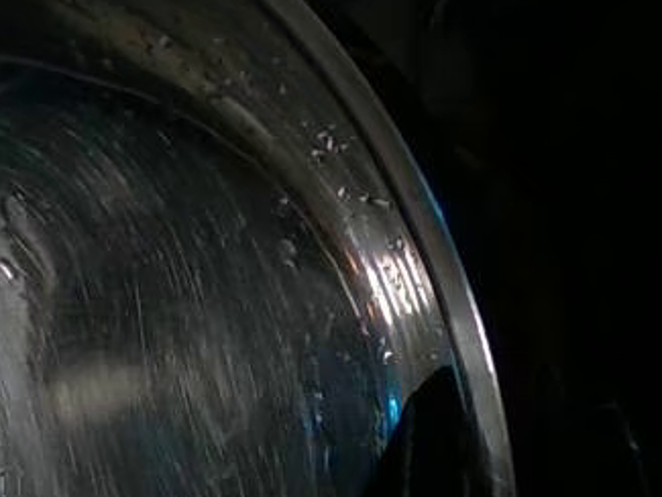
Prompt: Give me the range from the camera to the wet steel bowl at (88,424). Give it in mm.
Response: 148 mm

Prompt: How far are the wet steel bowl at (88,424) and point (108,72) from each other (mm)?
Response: 59 mm

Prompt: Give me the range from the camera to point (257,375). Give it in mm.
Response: 131 mm

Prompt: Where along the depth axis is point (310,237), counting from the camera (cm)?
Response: 12.4 cm

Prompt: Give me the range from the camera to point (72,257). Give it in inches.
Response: 5.8 in

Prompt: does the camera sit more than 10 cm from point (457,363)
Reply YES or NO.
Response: NO

